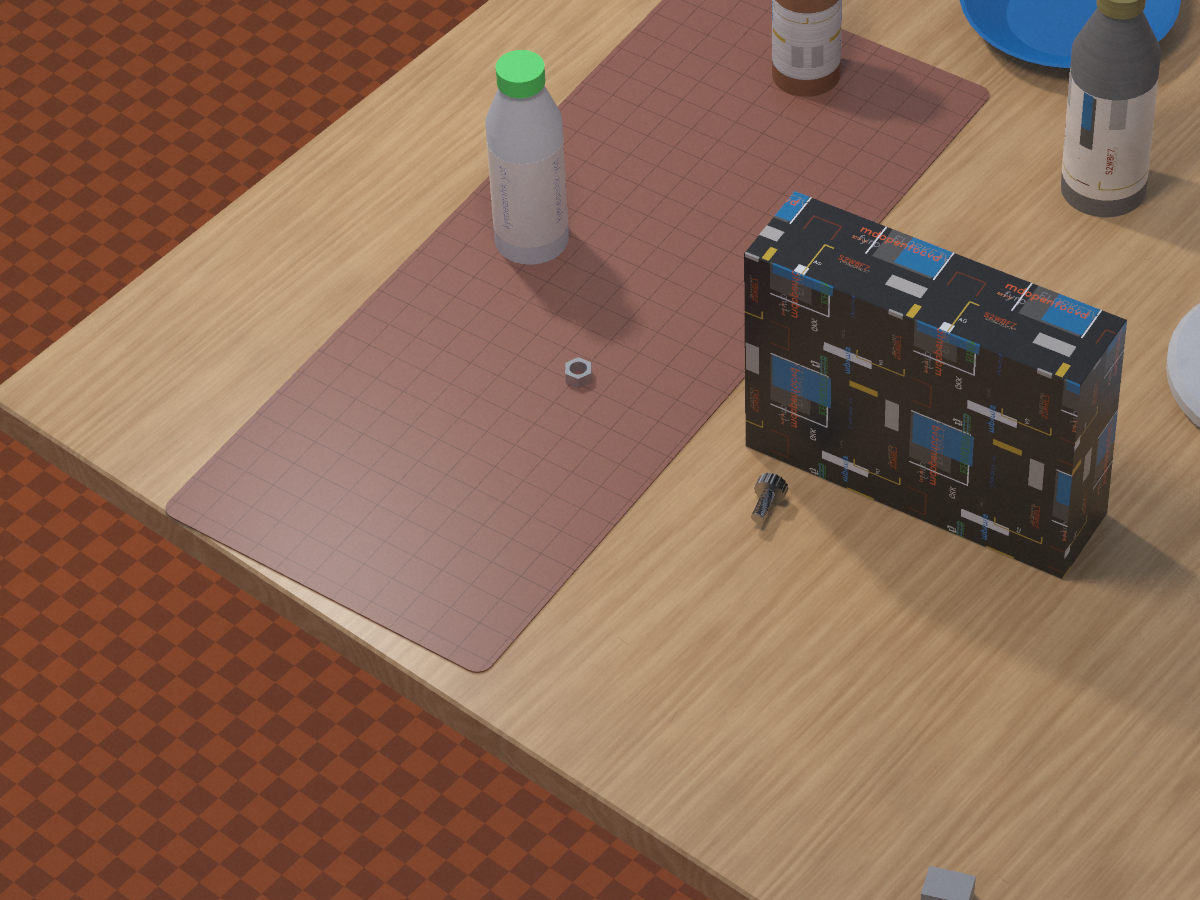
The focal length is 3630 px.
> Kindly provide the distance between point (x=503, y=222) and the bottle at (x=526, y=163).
About 6 cm, straight-line.
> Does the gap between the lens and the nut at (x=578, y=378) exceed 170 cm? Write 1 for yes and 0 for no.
1
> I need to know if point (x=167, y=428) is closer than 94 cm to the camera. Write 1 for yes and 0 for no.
0
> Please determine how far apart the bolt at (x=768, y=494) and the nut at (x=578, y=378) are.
I'd say 15 cm.
